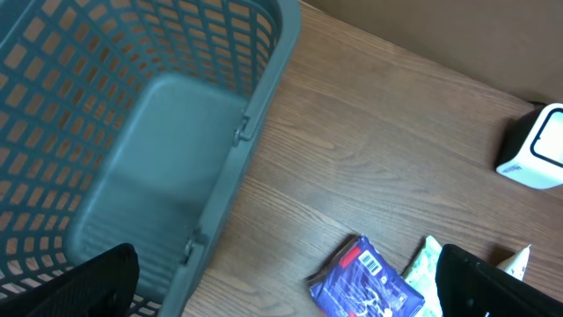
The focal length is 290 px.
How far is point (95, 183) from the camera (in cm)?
47.6
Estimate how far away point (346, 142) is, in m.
0.53
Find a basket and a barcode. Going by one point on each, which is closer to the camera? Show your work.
Basket: at (139, 79), depth ≈ 49.4 cm
Barcode: at (366, 258), depth ≈ 42.5 cm
Compare the depths: 42.5 < 49.4
Answer: barcode
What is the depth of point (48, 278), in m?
0.39
